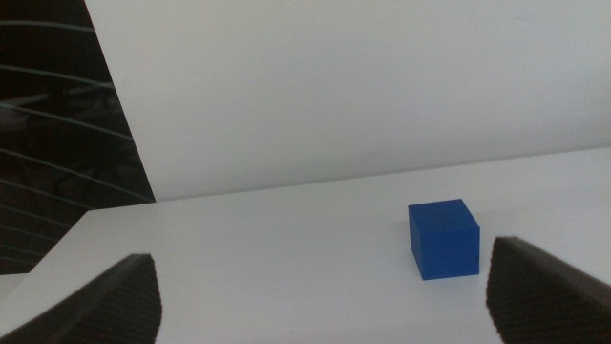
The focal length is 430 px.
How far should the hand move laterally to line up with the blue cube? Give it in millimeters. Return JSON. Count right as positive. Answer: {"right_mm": 115}
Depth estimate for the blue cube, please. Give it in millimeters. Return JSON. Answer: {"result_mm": 371}
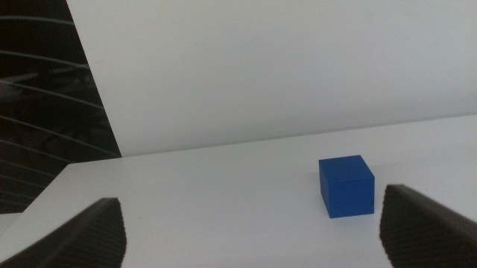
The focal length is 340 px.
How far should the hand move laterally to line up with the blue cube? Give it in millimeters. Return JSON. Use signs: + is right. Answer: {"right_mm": 115}
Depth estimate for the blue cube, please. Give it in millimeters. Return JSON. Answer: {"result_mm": 371}
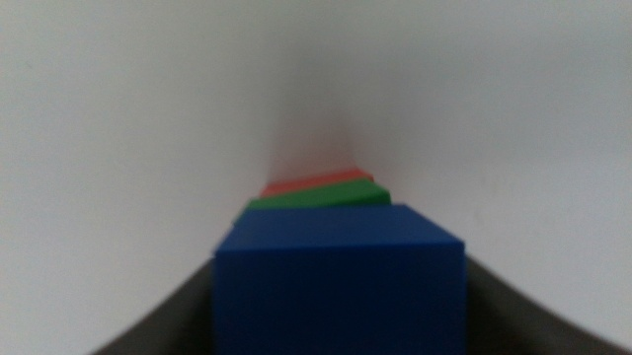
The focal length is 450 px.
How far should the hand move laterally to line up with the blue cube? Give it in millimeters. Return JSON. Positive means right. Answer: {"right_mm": 1}
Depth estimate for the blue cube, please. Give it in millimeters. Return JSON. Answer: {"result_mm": 95}
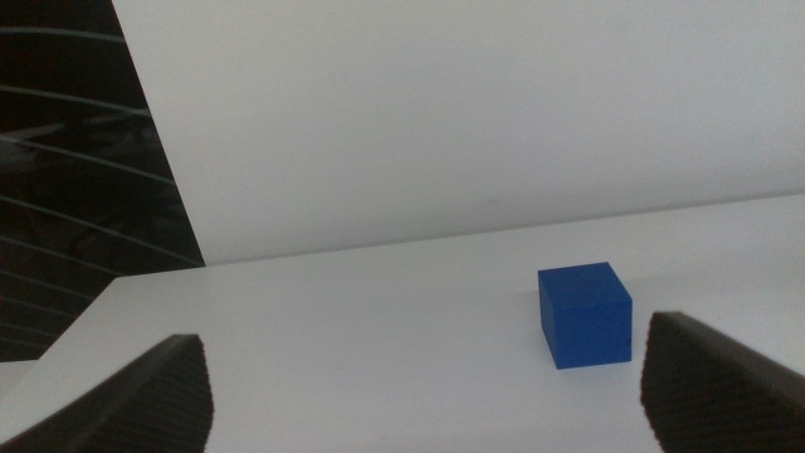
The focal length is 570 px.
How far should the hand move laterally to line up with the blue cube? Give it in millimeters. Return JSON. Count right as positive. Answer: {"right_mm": 115}
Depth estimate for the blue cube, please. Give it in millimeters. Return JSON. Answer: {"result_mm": 371}
